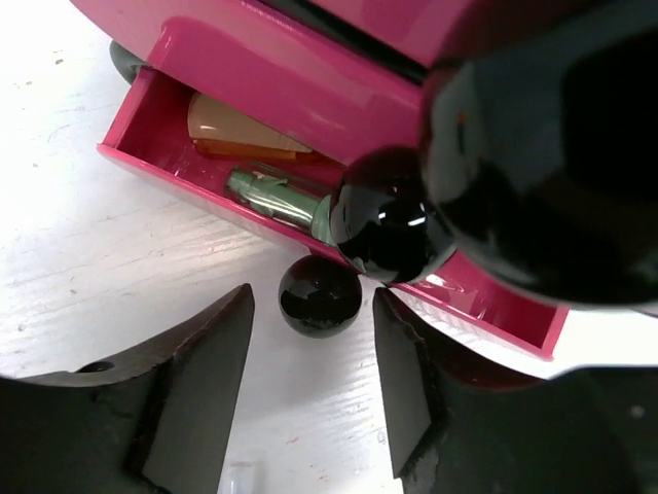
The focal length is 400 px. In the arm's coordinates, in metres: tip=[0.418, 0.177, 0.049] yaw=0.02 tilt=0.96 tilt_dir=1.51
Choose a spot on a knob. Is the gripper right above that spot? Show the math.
Knob: at (320, 296)
Going straight down, the gripper lands at: (312, 297)
Offset right in the picture ≈ 0.001 m
Offset up in the picture ≈ 0.001 m
Picture right, in the arm's axes = (cos(yaw), sin(yaw)) = (cos(0.02), sin(0.02)) = (1.000, 0.020)
Picture up, in the arm's axes = (-sin(yaw), cos(yaw)) = (-0.020, 1.000)
Move = offset right × picture right + offset up × picture up = 0.001 × (1.000, 0.020) + 0.001 × (-0.020, 1.000) = (0.001, 0.001) m
New position = tip + move = (0.418, 0.177) + (0.001, 0.001) = (0.419, 0.178) m
Distance to move = √(0.001² + 0.001²) = 0.001 m
Lined up (within 0.02 m)? 0.001 < 0.02, so yes
